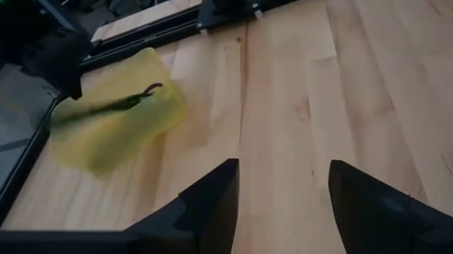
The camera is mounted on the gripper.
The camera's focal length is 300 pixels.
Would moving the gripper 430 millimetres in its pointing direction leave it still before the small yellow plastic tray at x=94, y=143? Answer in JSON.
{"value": false}
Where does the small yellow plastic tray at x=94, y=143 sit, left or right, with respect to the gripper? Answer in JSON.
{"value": "left"}
